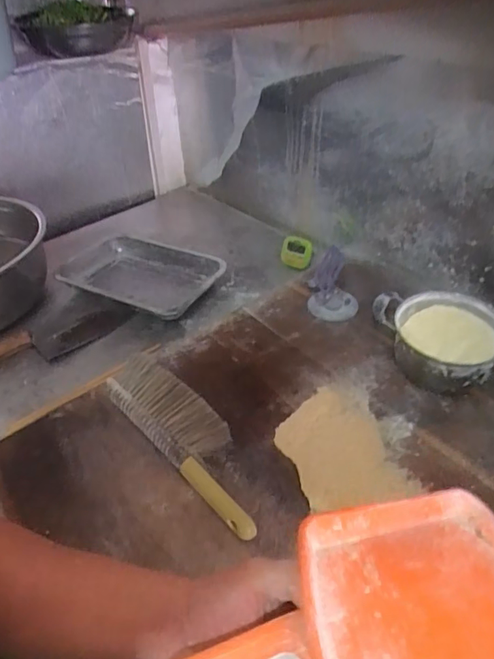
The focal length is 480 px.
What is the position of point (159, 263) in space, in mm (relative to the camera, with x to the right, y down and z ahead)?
(-189, -142, 1027)

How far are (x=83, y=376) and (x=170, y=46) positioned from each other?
833 millimetres

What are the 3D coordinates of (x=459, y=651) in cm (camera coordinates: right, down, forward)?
(12.3, 18.6, 27.6)

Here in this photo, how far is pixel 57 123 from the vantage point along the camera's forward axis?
3.581 feet

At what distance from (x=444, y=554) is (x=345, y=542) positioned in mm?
83

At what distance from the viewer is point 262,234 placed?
1125 mm

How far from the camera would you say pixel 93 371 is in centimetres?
79.8

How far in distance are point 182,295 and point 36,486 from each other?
446 millimetres

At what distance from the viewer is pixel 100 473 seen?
0.61 metres

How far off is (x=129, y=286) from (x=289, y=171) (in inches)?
16.54

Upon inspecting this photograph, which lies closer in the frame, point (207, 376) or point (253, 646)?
point (253, 646)

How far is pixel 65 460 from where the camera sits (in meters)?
0.62

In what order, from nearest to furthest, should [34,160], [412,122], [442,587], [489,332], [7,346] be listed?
1. [442,587]
2. [489,332]
3. [412,122]
4. [7,346]
5. [34,160]

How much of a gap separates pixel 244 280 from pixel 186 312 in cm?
16.0

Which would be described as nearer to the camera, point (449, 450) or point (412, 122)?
point (449, 450)

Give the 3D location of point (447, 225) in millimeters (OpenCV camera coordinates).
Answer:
(334, -173, 798)

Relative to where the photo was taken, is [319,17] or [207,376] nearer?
[207,376]

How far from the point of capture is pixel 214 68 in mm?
1068

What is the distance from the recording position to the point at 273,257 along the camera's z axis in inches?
40.44

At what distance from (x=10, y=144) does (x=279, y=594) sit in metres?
1.09

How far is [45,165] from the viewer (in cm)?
113.5

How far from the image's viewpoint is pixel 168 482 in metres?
0.59

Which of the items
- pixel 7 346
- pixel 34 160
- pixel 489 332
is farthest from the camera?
pixel 34 160
